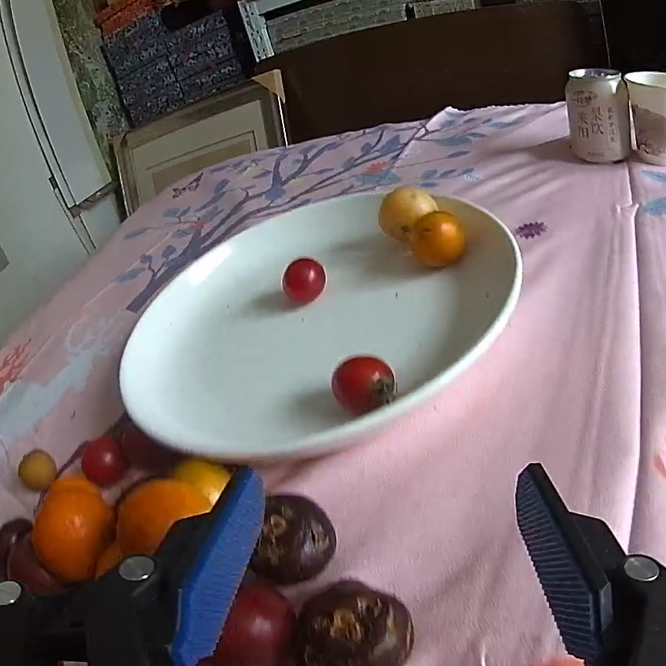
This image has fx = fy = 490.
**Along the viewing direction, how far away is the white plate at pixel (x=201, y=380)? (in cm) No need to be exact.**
29 cm

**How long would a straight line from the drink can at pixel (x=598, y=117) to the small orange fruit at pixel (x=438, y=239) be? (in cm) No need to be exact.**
24 cm

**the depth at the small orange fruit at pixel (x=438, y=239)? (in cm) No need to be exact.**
31 cm

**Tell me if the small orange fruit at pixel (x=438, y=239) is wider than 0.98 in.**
yes

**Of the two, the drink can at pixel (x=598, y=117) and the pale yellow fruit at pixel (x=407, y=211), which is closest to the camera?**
the pale yellow fruit

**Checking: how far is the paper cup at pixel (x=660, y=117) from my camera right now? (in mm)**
361 mm

